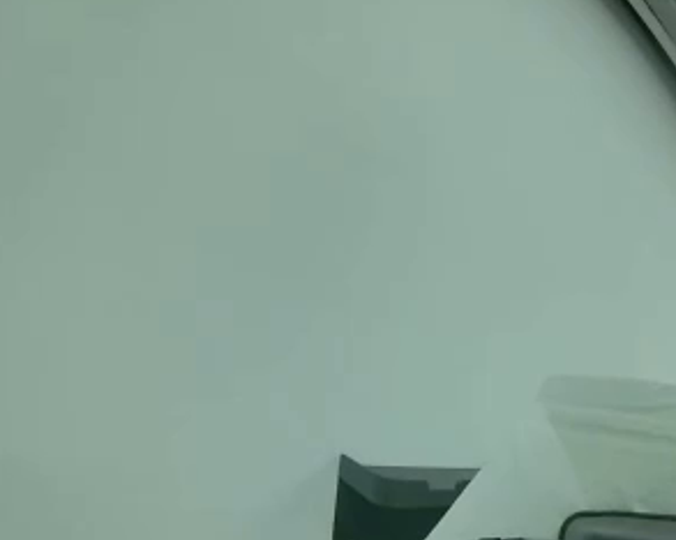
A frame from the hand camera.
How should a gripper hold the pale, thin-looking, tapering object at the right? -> Gently, with a light grip
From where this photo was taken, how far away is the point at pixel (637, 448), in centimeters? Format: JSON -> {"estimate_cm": 7}
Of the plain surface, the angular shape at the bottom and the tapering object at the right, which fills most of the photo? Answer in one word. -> Surface
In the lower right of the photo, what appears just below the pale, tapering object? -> An object with a black, rounded rim appears just below it.
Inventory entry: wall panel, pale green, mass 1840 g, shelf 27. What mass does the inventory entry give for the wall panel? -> 1840 g
